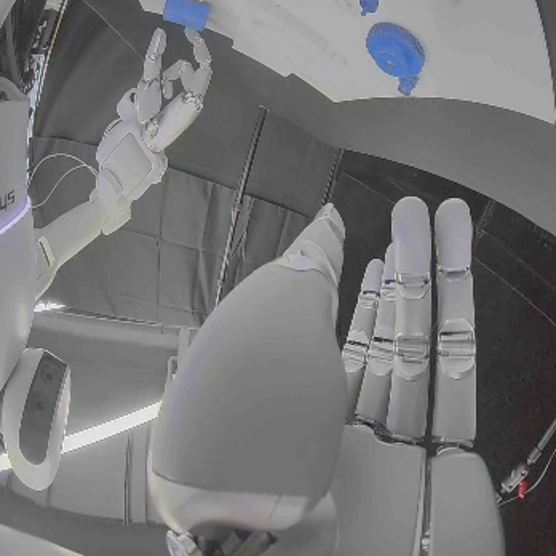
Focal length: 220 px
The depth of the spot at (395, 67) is 16.0 centimeters.
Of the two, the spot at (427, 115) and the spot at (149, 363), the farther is the spot at (149, 363).
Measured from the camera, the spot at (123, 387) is 217.8 centimeters away.
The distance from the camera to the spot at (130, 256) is 106.7 centimeters.
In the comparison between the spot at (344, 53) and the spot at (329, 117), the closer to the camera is the spot at (344, 53).
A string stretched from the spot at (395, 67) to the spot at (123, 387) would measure 309.3 centimeters.
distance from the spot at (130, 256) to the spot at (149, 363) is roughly 169.0 centimeters
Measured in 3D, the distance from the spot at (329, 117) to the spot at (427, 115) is 32.2 centimeters.
